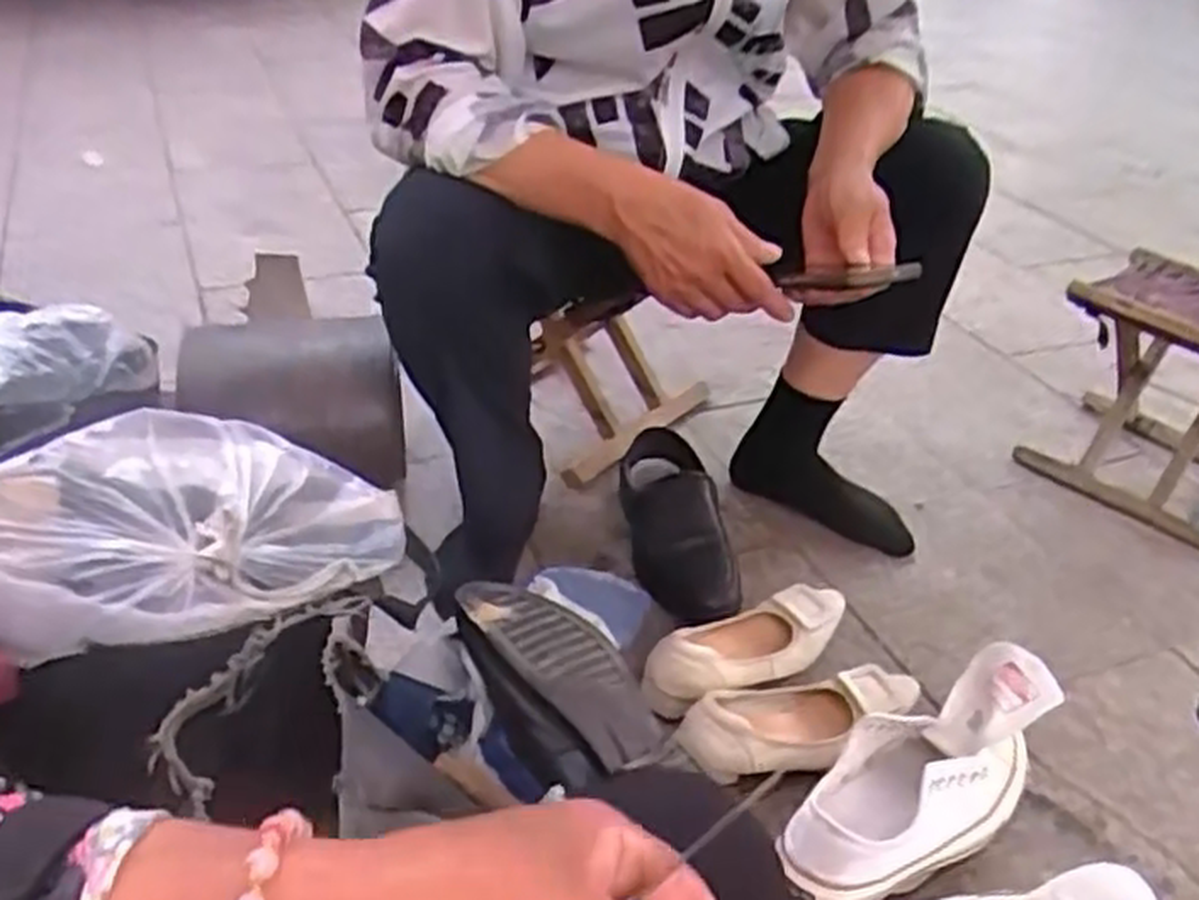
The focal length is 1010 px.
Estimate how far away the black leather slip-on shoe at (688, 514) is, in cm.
111.7
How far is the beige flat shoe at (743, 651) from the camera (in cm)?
98.7
